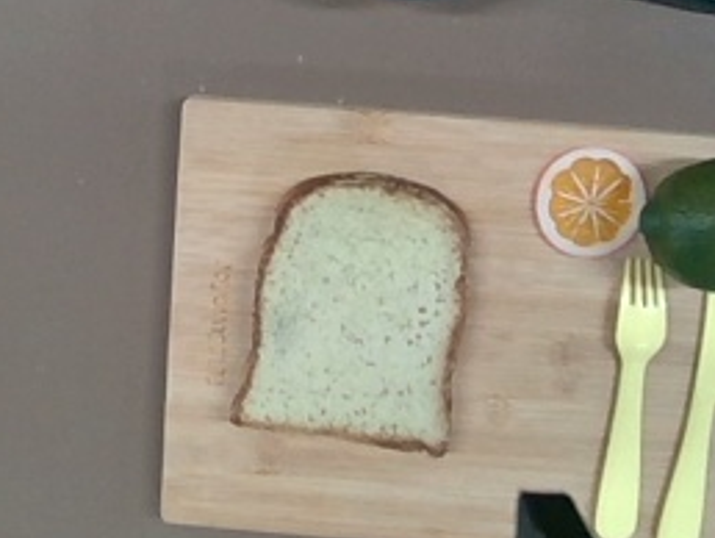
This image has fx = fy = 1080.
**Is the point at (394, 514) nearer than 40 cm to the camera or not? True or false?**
False.

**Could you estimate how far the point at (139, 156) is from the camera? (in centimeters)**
Approximately 56.6 cm.

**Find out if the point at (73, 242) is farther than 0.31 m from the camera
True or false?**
True.

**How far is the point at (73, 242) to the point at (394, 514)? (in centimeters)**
About 23.0 cm, straight-line.

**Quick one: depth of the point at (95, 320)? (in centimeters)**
Estimated at 59.1 cm.

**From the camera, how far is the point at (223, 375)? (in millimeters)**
That's 587 mm.

